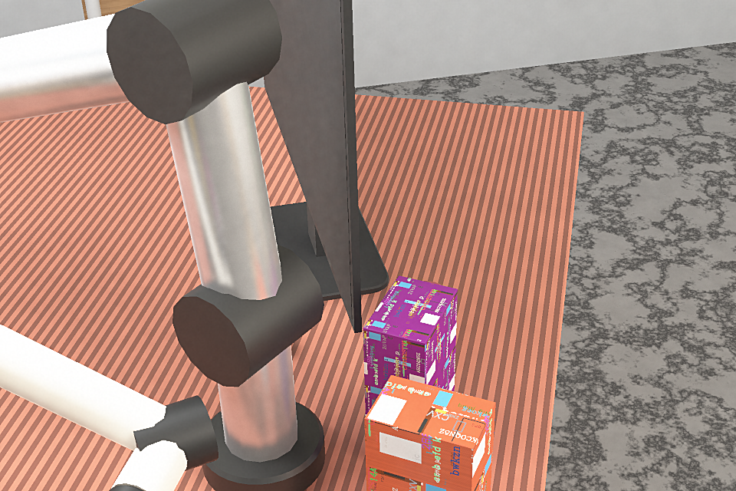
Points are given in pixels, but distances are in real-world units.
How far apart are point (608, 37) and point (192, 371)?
2.879 m

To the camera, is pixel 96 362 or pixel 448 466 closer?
pixel 448 466

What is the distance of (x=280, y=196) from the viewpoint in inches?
60.02

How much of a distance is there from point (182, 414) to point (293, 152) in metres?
0.544

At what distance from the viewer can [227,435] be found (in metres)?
1.053

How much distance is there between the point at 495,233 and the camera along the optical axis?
56.46 inches

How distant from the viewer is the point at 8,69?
0.916m

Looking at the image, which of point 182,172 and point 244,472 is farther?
point 244,472

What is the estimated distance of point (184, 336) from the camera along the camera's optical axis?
98.2 centimetres

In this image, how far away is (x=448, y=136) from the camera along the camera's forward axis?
1.658 meters

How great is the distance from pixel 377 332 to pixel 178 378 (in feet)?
1.021

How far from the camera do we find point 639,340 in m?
2.512

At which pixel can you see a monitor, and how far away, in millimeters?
(323,151), 1134 millimeters

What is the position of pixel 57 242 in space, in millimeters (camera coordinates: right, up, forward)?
(-412, 5, 1439)

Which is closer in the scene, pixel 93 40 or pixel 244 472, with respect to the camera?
pixel 93 40

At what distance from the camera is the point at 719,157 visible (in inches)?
126.21

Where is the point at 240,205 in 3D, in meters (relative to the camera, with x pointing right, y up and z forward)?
(-0.106, 0.033, 0.901)

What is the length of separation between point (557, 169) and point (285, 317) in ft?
2.366
